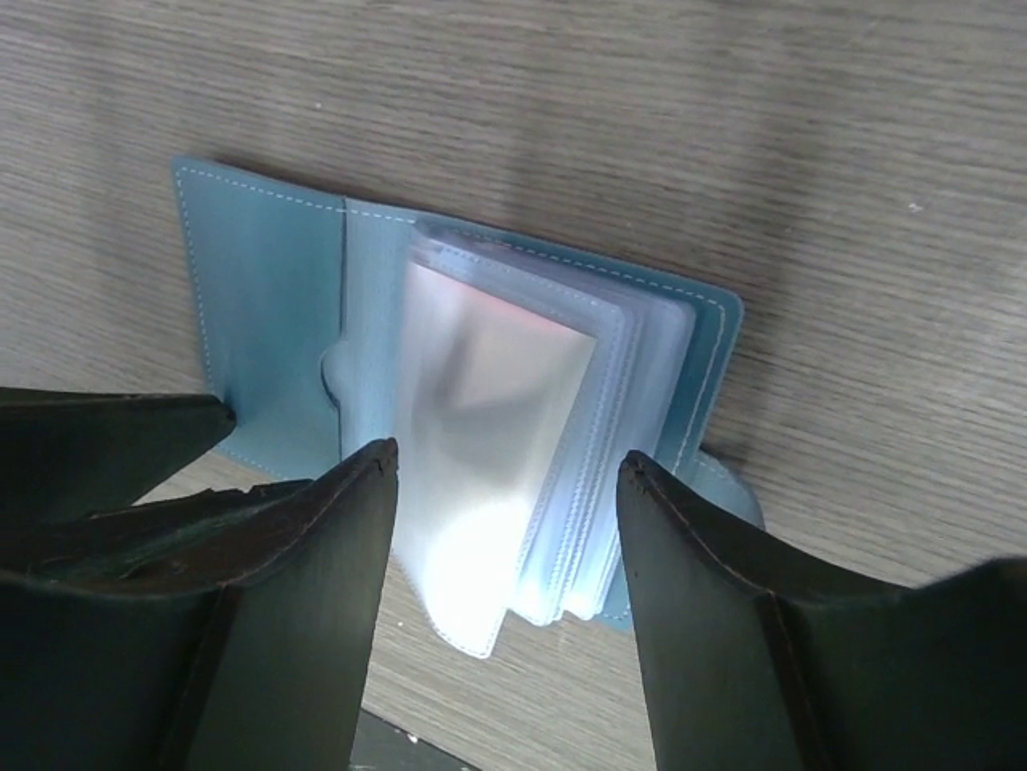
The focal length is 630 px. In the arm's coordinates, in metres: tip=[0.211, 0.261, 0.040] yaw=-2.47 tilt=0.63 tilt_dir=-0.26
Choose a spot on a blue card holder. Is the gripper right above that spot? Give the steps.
Blue card holder: pixel (297, 269)
Spot straight below the gripper: (507, 457)
Offset right in the image ≈ -0.074 m
Offset up in the image ≈ 0.036 m
Image right, in the arm's axes = (cos(yaw), sin(yaw)) = (cos(-2.47), sin(-2.47)) = (-0.783, -0.622)
Image up, in the arm's axes = (-sin(yaw), cos(yaw)) = (0.622, -0.783)
Move = offset right * image right + offset up * image up = -0.074 * (-0.783, -0.622) + 0.036 * (0.622, -0.783) = (0.080, 0.018) m
Goal = tip + move = (0.211, 0.261) + (0.080, 0.018) = (0.291, 0.279) m
Length of the move = sqrt(0.080^2 + 0.018^2) = 0.082 m
Lined up (within 0.02 m)? 0.082 >= 0.02, so no
